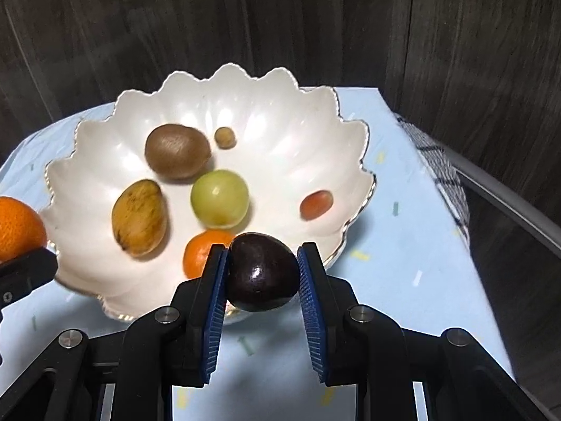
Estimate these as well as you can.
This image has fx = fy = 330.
If a torch held at the camera lights two identical objects, which ends up lit more weakly, the dark purple plum or the kiwi?
A. the dark purple plum B. the kiwi
B
Measuring distance in pixels from the image's bottom edge, which of the dark purple plum or the green fruit located at column 220, row 197 is farther?
A. the dark purple plum B. the green fruit
B
A curtain drawn sideways across the camera's view hides the small brown fruit located at column 225, row 136 sooner than the red grape tomato located at column 316, row 204. Was it drawn from the left or right?
A. left B. right
A
Relative to the mango, is steering to the right a move away from or toward it?
A. away from B. toward
A
Which border of the frame, right or left, lies furthest from the checked cloth located at column 442, row 168?
A. left B. right
A
Would choosing the mango be an error if the request was for whichever of the mango and the red grape tomato located at column 316, row 204 is further left in the image?
A. no B. yes
A
